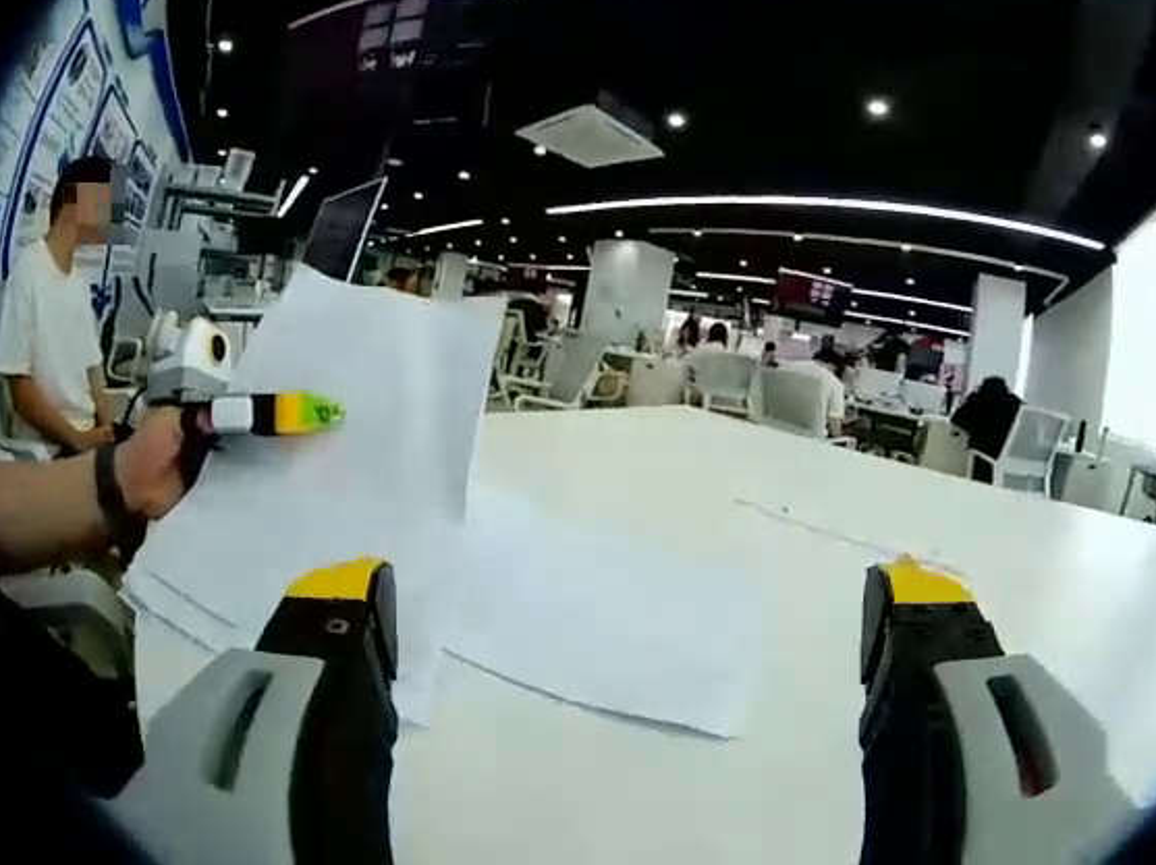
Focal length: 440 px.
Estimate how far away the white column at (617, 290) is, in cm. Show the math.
Actual span ≈ 96.4 cm
Edges: (588, 286), (666, 299)
Span in pixels = √((666 - 588)² + (299 - 286)²) = 79 px
Depth = focal length × actual span / span in pixels = 440 × 96.4 / 79 = 536.9 cm
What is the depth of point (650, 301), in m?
5.267
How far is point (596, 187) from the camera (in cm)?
482.7
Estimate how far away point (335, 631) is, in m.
0.064
